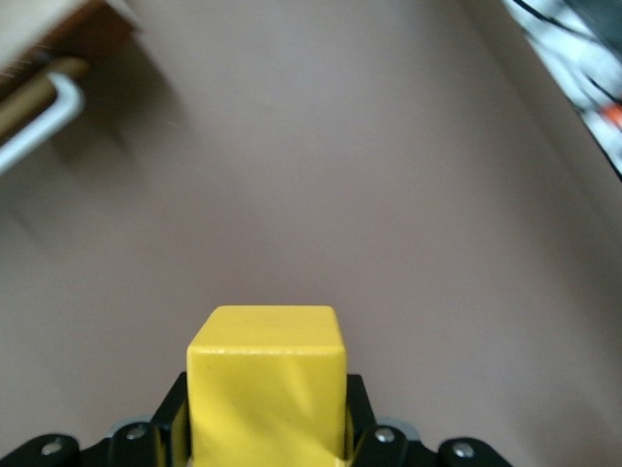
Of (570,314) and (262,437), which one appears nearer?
(262,437)

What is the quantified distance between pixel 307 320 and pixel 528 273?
444 millimetres

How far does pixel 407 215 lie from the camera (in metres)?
0.532

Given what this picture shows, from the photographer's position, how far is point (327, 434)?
0.474 feet

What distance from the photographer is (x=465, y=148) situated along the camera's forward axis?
52.5 cm

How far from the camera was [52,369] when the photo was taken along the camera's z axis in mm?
559

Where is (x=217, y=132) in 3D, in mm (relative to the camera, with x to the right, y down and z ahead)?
(-116, -125, 533)

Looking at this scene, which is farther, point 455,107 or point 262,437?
point 455,107

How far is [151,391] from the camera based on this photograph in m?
0.557

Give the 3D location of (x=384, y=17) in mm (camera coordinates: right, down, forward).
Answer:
(87, -260, 519)

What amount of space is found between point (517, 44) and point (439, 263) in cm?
27.6

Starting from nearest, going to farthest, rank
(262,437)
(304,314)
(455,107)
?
1. (262,437)
2. (304,314)
3. (455,107)

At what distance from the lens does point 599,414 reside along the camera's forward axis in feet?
1.771

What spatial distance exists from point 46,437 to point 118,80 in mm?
520

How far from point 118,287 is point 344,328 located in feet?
0.975

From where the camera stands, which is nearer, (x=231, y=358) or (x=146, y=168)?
(x=231, y=358)

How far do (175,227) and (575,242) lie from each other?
1.630ft

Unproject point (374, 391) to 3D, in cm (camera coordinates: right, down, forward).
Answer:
(8.1, 20.2, 54.7)

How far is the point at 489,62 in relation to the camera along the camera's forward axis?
518mm

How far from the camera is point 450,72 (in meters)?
0.520

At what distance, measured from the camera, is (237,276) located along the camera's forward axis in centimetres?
54.4

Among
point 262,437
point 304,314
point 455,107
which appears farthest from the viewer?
point 455,107

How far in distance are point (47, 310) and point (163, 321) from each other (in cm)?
15.8
